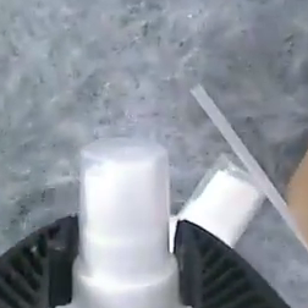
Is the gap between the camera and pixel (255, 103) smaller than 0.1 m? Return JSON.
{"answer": false}
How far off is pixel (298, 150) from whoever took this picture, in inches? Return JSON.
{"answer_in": 6.4}
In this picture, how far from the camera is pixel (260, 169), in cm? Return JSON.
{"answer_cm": 16.3}
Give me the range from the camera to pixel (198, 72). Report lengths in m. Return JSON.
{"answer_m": 0.160}
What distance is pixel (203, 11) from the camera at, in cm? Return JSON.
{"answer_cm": 15.7}
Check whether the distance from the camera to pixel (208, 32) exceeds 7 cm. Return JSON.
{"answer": true}
